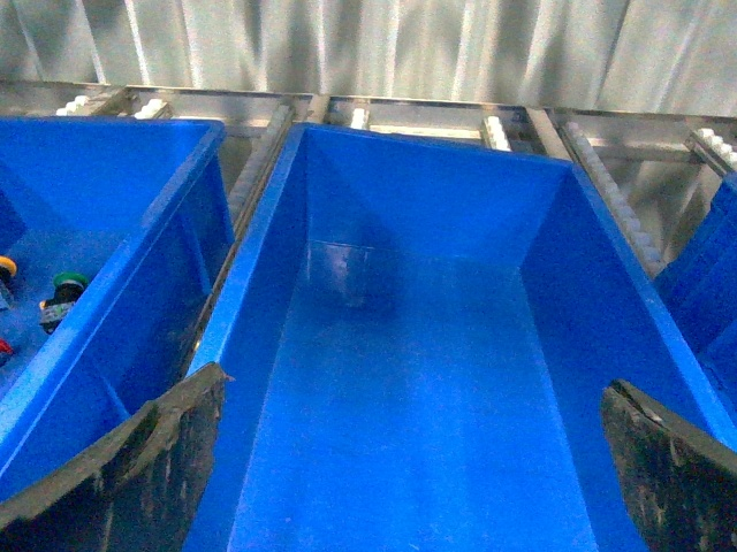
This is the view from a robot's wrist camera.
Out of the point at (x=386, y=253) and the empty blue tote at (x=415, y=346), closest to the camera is the empty blue tote at (x=415, y=346).
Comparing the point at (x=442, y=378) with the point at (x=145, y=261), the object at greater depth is the point at (x=442, y=378).
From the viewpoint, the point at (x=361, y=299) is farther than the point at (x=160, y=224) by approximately 20 cm.
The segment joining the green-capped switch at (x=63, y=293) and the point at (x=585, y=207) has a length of 59 cm.
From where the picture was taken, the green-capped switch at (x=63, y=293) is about 50 cm away.
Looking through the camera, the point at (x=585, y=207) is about 51 cm away.
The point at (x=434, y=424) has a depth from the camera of 46 cm.
